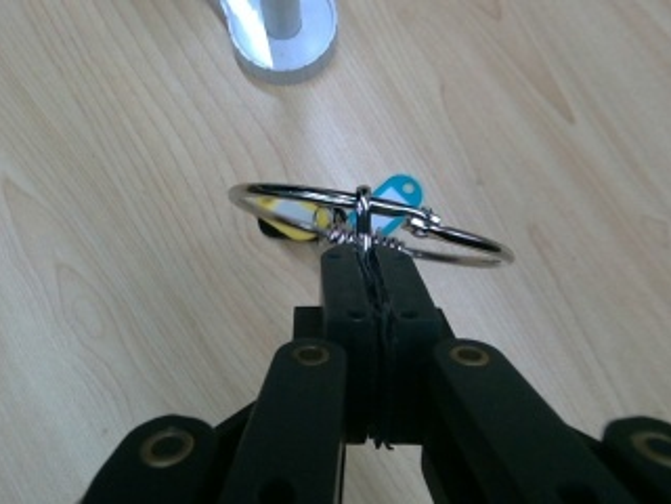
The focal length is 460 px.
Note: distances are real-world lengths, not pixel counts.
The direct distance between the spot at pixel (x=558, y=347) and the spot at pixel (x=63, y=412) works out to 259 millimeters.
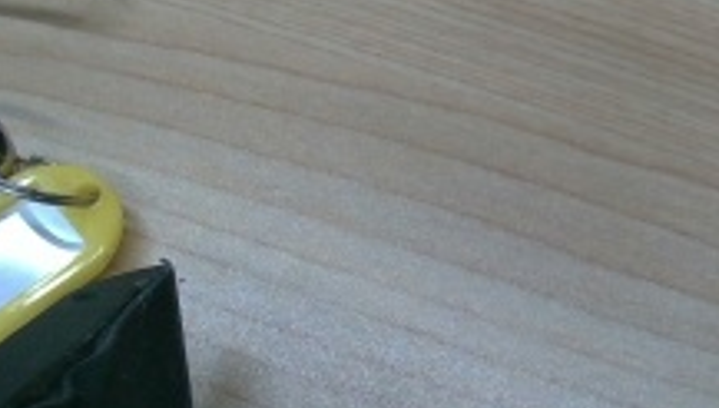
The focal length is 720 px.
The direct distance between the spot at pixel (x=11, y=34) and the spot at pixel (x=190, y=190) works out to 49 millimeters.
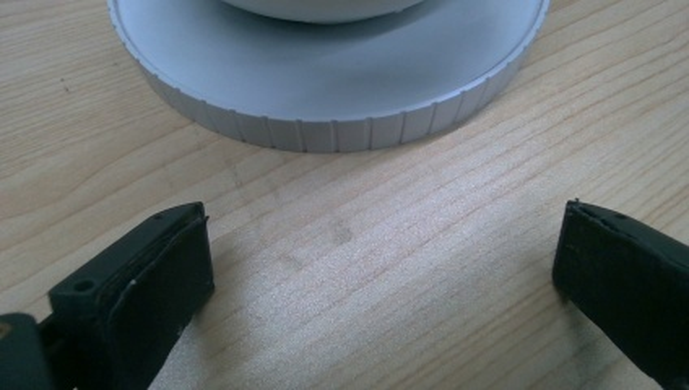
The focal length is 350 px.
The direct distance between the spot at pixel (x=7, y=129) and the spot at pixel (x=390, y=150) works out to 132 millimeters.
